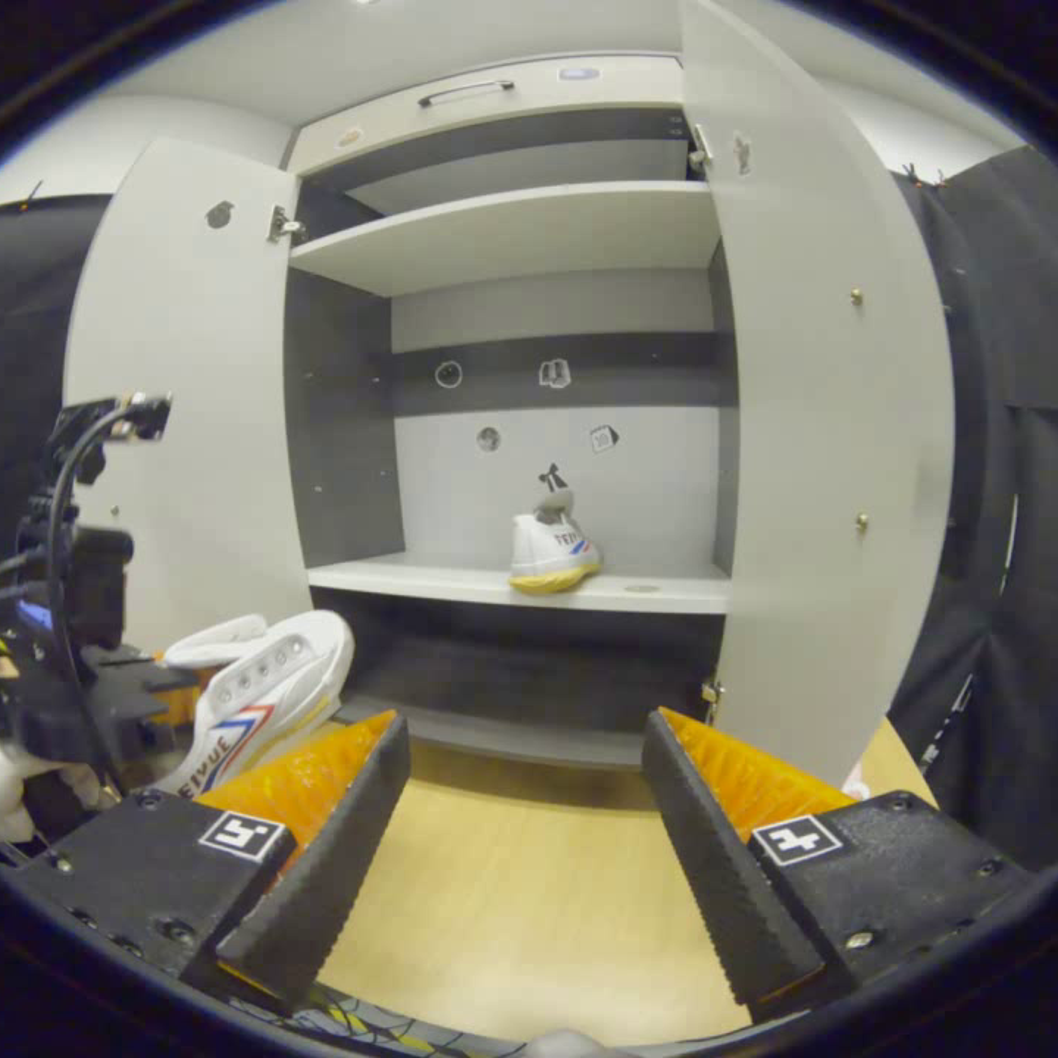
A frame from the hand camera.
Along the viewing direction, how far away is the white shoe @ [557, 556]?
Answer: 40.5 cm
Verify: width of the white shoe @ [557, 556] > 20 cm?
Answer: no
